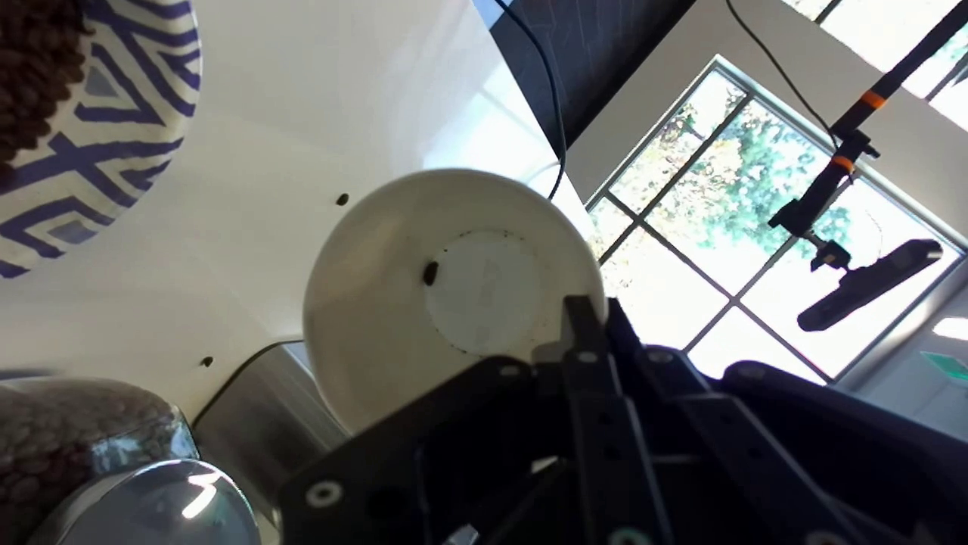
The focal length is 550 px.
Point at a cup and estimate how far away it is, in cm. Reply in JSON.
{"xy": [379, 317], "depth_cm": 19.6}
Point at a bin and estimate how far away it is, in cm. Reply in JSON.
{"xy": [260, 412], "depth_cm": 50.0}
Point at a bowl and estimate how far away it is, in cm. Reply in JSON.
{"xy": [144, 98], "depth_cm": 20.2}
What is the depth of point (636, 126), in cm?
368.7
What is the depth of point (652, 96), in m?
3.650
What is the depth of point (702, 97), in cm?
370.5
